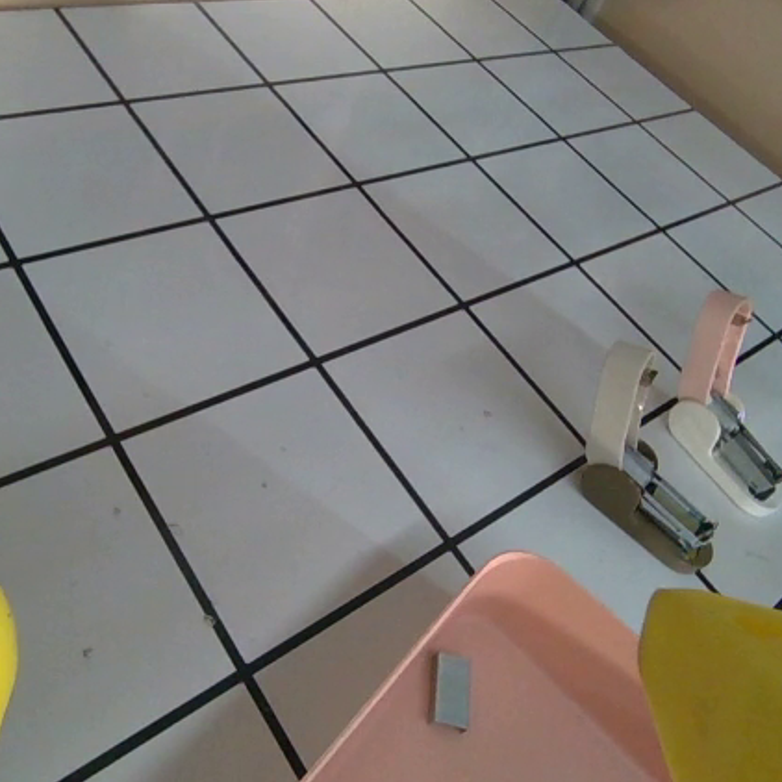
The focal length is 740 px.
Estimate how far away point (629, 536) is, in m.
0.327
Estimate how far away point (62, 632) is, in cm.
23.7
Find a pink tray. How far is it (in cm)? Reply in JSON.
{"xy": [562, 727], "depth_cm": 26.2}
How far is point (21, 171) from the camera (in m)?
0.360
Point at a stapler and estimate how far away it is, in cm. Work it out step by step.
Position in the image: (705, 421)
Endpoints: (700, 315), (737, 506)
Size in the image = √((737 - 700)² + (506 - 315)²) = 195 px
True size ≈ 9.7 cm
Depth = focal length × true size / size in the image = 740 × 9.7 / 195 = 36.8 cm
